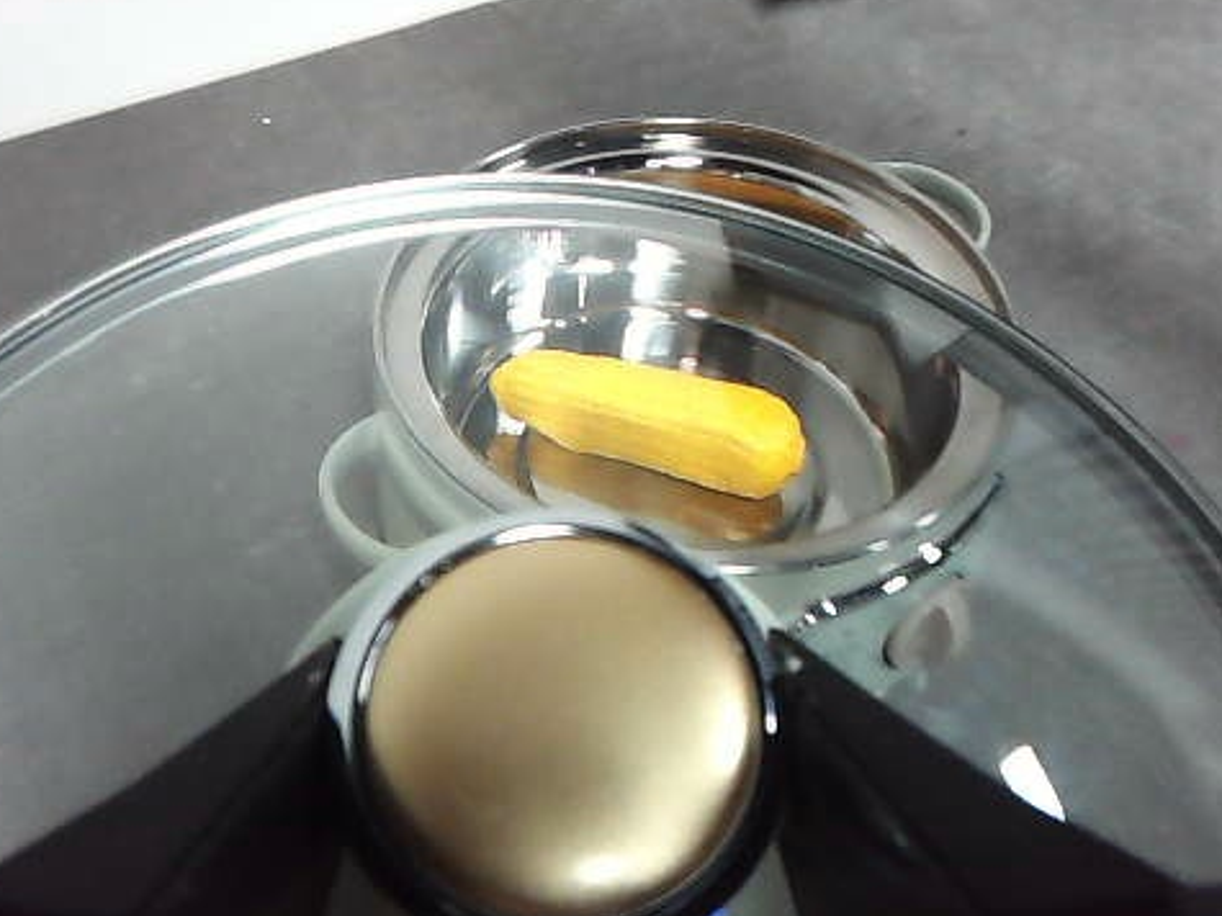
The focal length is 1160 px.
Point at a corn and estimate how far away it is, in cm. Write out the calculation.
Location: (711, 433)
Opposite edges: (491, 377), (803, 455)
Size in the image = sqrt((803 - 491)^2 + (455 - 377)^2) = 322 px
True size: about 13.3 cm
Distance = focal length * true size / size in the image = 1160 * 13.3 / 322 = 47.9 cm
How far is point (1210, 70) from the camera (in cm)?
80.0
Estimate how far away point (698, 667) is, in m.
0.11
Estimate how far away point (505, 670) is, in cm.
10.5
